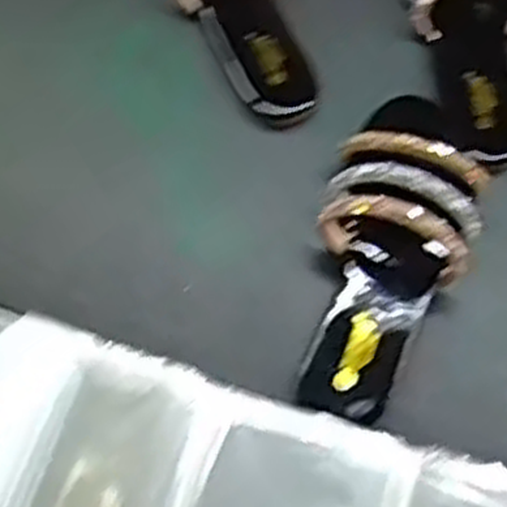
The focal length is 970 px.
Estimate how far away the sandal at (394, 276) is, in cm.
64.5
